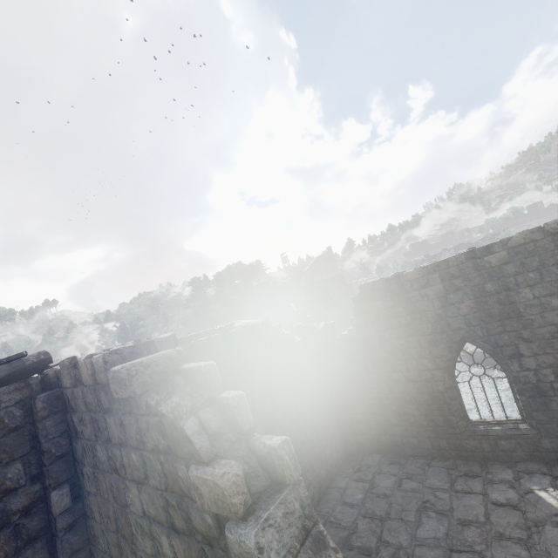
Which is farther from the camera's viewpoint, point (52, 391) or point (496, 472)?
point (496, 472)

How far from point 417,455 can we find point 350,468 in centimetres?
260

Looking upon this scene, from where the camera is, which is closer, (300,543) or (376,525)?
(300,543)

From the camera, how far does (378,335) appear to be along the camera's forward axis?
11141 mm

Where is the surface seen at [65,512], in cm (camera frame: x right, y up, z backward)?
(-341, -373, -446)

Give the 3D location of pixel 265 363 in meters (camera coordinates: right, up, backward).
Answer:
(-0.46, -2.87, -9.52)

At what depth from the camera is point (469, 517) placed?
299 inches

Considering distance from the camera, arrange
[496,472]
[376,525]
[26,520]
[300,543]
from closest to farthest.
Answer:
[300,543] < [26,520] < [376,525] < [496,472]

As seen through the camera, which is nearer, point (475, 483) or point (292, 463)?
point (292, 463)

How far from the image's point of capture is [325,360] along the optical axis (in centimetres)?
1227

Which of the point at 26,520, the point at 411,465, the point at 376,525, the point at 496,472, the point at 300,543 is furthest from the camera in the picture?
the point at 411,465

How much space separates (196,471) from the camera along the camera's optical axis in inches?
99.7

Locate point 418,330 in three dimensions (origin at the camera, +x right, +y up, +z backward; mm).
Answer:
(5125, -1912, -10281)

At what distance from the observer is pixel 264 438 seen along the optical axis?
278 cm

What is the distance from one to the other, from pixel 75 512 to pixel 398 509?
28.2ft

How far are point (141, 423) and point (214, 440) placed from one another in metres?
1.06

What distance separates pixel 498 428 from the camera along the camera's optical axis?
9.20 meters

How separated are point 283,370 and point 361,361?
3636 mm

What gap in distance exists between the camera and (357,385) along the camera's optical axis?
11.8 meters

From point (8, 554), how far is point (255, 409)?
18.0 ft

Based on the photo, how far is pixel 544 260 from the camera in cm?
821

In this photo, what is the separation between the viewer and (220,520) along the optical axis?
97.7 inches

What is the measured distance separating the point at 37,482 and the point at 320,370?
9.38 meters
